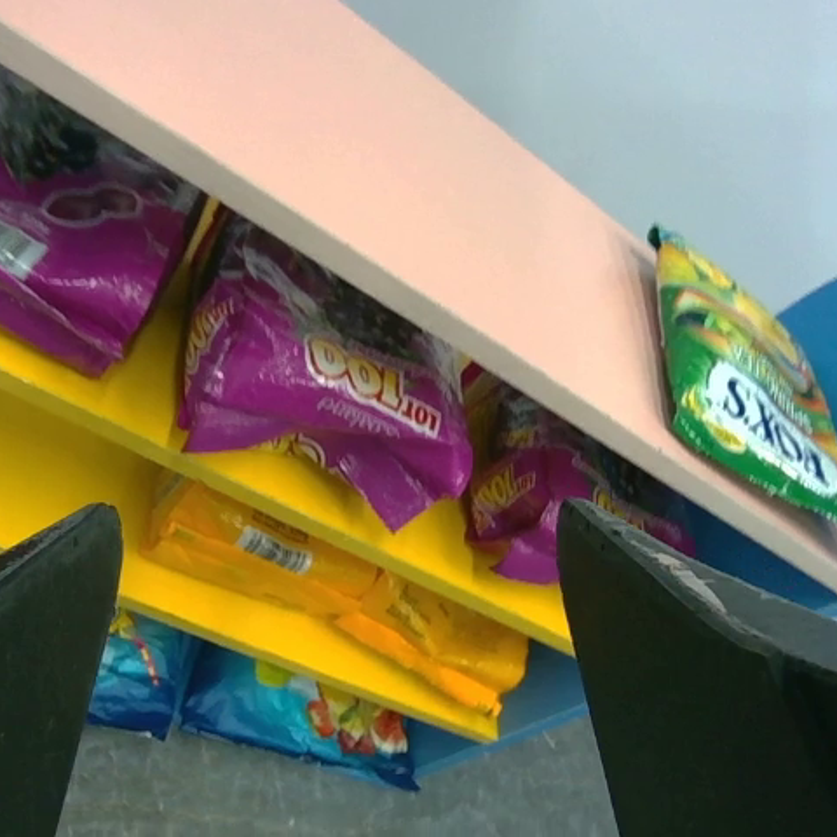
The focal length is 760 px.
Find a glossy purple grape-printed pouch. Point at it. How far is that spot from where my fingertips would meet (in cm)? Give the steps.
Where the fingertips would meet: at (335, 515), depth ≈ 14.9 cm
Glossy purple grape-printed pouch: at (319, 379), depth ≈ 29.5 cm
Forward = object depth - fingertip depth = 29.5 - 14.9 = 14.6 cm
Right of the fingertips ≈ -0.8 cm
Down from the fingertips ≈ -3.5 cm
Total distance = √(forward² + right² + down²) = √(14.6² + (-0.8)² + (-3.5)²) = 15.0 cm
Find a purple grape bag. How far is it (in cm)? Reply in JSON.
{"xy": [53, 251], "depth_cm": 28.3}
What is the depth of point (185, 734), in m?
0.544
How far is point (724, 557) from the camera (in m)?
0.436
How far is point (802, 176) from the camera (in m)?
0.704
